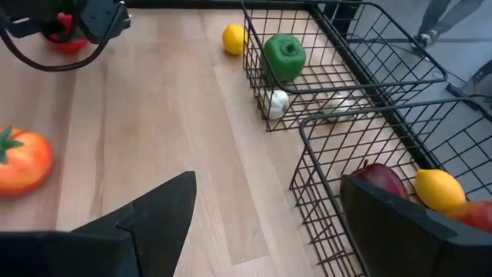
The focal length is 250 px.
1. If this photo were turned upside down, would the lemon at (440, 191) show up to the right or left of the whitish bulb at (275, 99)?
Left.
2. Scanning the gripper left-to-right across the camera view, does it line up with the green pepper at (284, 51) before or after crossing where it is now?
After.
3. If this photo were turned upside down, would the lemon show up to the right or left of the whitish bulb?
Left.
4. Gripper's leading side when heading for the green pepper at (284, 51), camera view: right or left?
Right.
